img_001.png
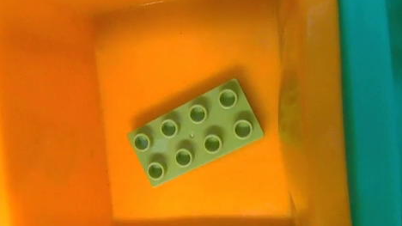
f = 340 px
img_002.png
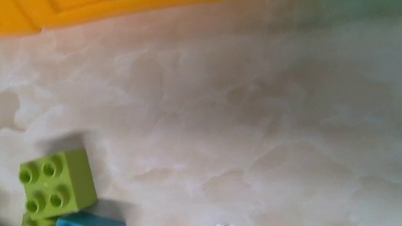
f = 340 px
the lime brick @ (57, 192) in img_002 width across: 3.6 cm
